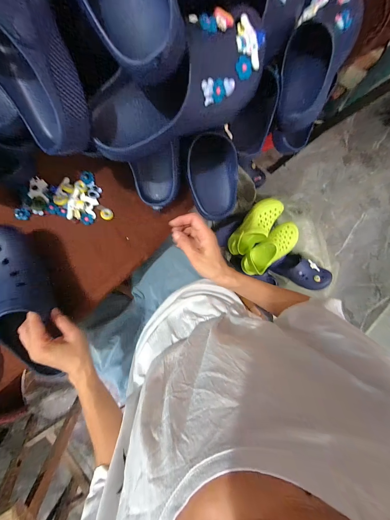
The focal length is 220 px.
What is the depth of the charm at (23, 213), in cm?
42.7
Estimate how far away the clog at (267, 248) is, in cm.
94.8
